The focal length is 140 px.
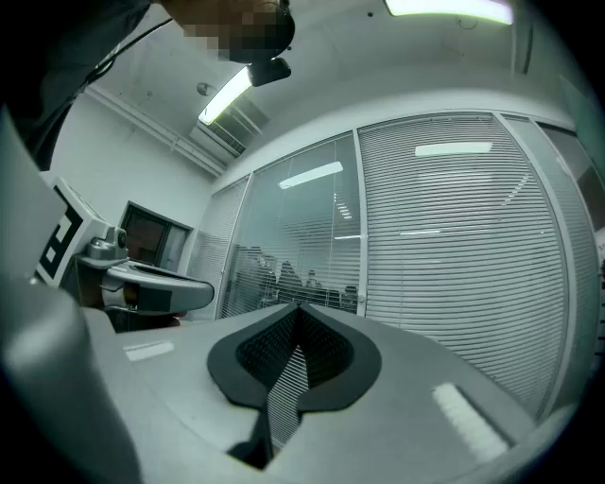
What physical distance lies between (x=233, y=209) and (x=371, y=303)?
1.28m

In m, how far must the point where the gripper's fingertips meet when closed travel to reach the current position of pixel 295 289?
0.58

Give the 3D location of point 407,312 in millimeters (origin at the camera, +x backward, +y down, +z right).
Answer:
(-380, 245, 347)

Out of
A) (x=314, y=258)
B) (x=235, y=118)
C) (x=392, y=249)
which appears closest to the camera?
(x=392, y=249)

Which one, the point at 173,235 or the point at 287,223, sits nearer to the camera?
the point at 287,223

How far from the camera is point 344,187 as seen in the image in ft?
2.20

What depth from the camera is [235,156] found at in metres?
1.82

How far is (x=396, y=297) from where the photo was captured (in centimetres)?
41.8

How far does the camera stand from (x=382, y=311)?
428 millimetres

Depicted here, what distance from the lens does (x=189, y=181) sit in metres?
1.72

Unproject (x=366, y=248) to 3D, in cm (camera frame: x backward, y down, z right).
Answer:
(-51.4, 3.6, 24.0)

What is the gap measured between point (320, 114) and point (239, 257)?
133.6 centimetres

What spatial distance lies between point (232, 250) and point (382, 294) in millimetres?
1018

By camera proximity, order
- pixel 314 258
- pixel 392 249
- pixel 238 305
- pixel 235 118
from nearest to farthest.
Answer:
pixel 392 249, pixel 314 258, pixel 238 305, pixel 235 118

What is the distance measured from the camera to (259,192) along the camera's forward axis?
1087mm

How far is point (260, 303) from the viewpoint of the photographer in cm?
74.1

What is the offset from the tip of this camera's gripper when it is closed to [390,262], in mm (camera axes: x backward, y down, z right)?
(-357, 32, 323)

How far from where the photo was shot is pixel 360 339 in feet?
0.20

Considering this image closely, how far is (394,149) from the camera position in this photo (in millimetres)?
555

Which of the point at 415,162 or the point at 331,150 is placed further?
the point at 331,150

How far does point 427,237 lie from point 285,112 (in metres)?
1.96

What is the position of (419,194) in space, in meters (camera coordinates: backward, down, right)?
(-0.453, -0.173, 0.453)

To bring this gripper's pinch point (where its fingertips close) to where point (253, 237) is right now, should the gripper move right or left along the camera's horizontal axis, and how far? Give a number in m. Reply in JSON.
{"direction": "left", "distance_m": 0.329}

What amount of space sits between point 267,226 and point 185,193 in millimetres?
1771

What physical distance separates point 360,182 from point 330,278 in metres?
0.45

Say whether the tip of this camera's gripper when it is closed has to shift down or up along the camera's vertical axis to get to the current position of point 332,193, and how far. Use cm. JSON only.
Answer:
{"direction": "up", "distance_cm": 28.5}
